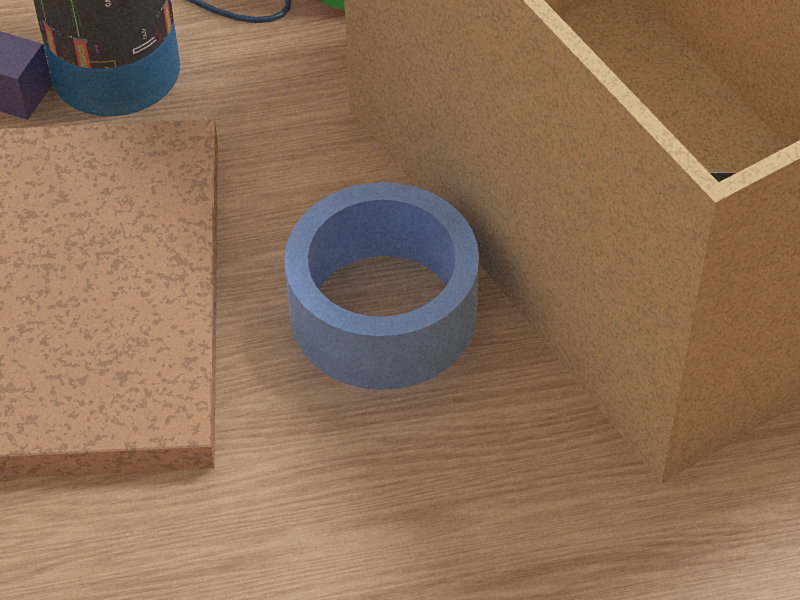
> Please tell me the depth of the spot at pixel <296, 582> as seen from the camera.
Around 36.1 in
> Less than 60 in between the lens and the spot at pixel <259, 176>? Reply YES or NO.
YES
> Between the spot at pixel <259, 176> and the spot at pixel <751, 430>, what's the distance?
Around 12.2 in
> Give me the depth of the spot at pixel <540, 195>.
Around 36.3 in
> What distance separates the spot at pixel <148, 227> from the camera?
Around 40.2 in
> camera to the spot at pixel <751, 430> distance pls
Around 38.0 in
> Find the depth of the spot at pixel <133, 22>.
Around 41.2 in
> Say the depth of the spot at pixel <476, 62>.
Around 36.1 in
